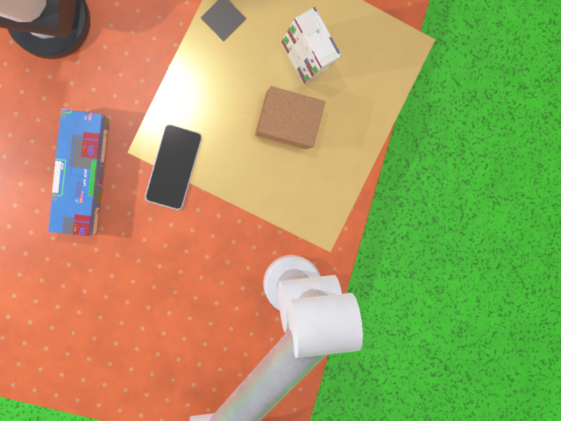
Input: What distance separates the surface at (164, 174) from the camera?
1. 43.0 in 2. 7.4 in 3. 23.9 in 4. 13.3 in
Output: 1. 43.0 in
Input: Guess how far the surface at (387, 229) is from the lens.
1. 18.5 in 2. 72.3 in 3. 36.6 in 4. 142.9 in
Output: 2. 72.3 in
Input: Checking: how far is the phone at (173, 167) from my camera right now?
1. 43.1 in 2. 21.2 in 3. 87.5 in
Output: 1. 43.1 in
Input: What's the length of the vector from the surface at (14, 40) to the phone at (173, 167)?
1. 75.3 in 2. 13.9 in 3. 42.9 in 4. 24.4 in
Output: 2. 13.9 in
